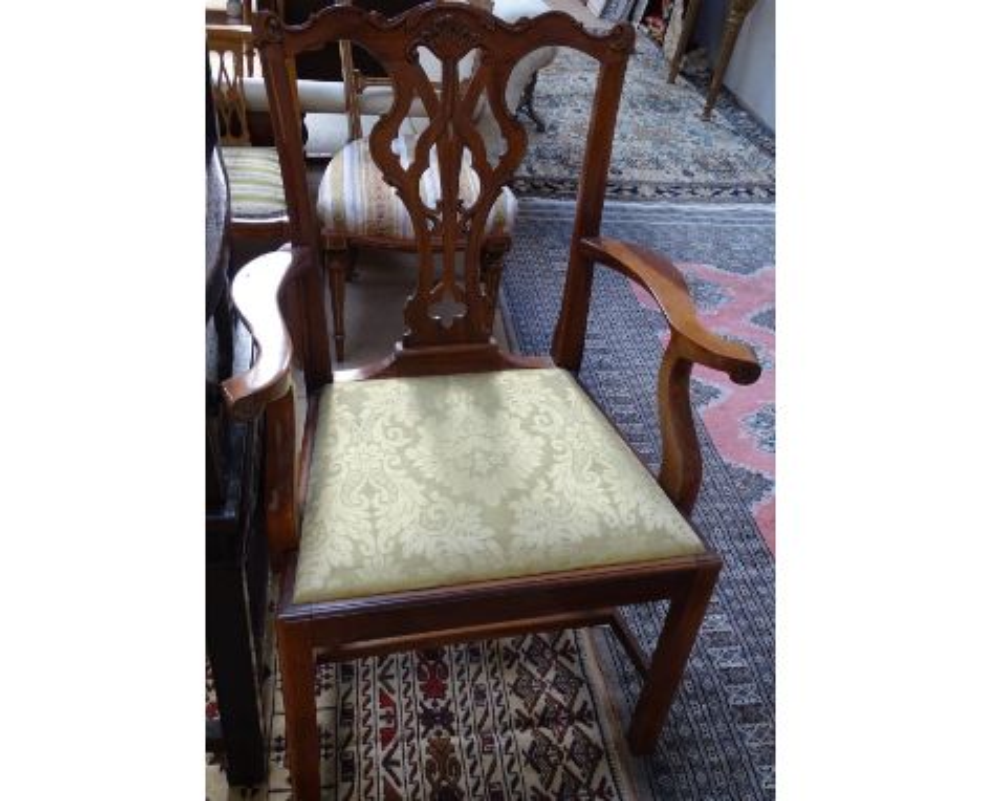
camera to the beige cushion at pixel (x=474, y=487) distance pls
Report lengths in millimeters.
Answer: approx. 1533 mm
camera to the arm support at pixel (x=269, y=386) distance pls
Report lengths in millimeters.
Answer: approx. 1327 mm
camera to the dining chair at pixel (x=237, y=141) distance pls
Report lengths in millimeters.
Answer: approx. 2572 mm
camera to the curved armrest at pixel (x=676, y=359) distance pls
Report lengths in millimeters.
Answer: approx. 1583 mm
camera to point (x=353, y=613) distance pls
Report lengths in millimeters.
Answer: approx. 1425 mm
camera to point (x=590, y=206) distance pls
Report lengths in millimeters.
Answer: approx. 1717 mm
